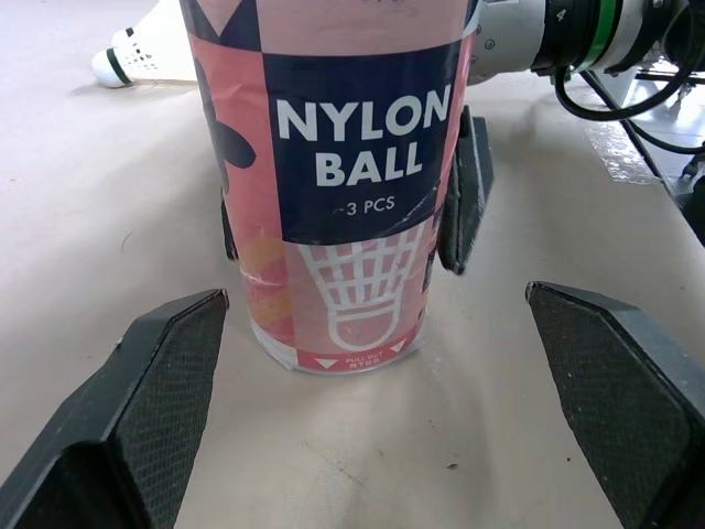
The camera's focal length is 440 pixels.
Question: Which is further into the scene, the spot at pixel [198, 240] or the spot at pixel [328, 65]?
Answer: The spot at pixel [198, 240].

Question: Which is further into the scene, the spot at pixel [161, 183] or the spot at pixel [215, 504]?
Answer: The spot at pixel [161, 183].

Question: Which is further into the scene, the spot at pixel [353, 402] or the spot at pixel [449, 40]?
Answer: The spot at pixel [353, 402].

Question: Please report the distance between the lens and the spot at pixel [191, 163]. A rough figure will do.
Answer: Around 0.24 metres.

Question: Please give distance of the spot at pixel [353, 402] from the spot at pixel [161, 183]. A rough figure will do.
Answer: Around 0.16 metres.

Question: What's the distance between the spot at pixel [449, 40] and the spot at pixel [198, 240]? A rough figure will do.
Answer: Around 0.14 metres.

